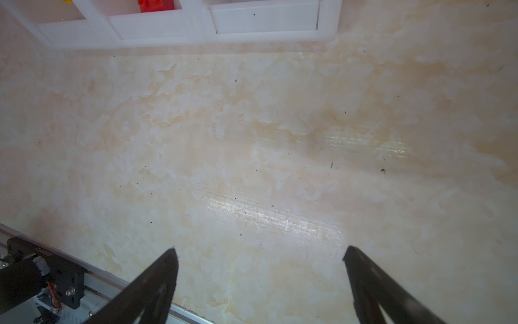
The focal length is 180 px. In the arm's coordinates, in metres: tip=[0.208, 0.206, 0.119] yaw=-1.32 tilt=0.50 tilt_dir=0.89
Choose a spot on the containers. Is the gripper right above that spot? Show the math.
Containers: at (168, 28)
Going straight down, the gripper lands at: (289, 197)
Offset right in the picture ≈ -0.115 m
Offset up in the picture ≈ 0.161 m
Picture right, in the arm's axes = (cos(yaw), sin(yaw)) = (cos(-1.32), sin(-1.32)) = (0.248, -0.969)
Picture up, in the arm's axes = (-sin(yaw), cos(yaw)) = (0.969, 0.248)
Move = offset right * picture right + offset up * picture up = -0.115 * (0.248, -0.969) + 0.161 * (0.969, 0.248) = (0.127, 0.151) m
Target = tip + move = (0.208, 0.206) + (0.127, 0.151) = (0.335, 0.357) m
Length of the move = sqrt(0.127^2 + 0.151^2) = 0.197 m
Lined up (within 0.02 m)? 0.197 >= 0.02, so no
